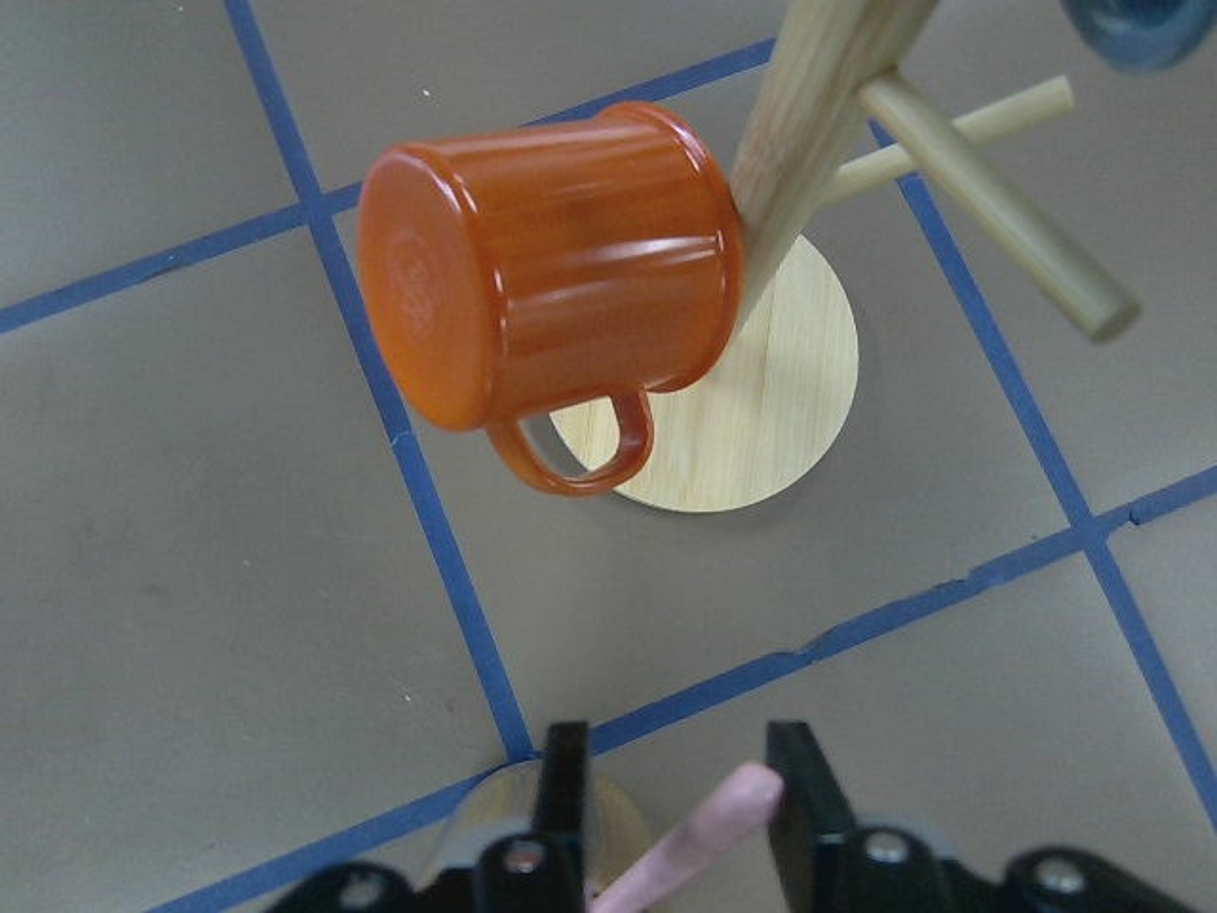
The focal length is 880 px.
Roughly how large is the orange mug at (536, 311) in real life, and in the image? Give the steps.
Actual size ≈ 9.2 cm
Endpoints: (377, 341), (739, 274)
Size in pixels = √((739 − 377)² + (341 − 274)²) = 368 px
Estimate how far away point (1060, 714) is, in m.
0.342
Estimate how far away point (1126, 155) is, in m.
0.382
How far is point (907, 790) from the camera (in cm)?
33.6
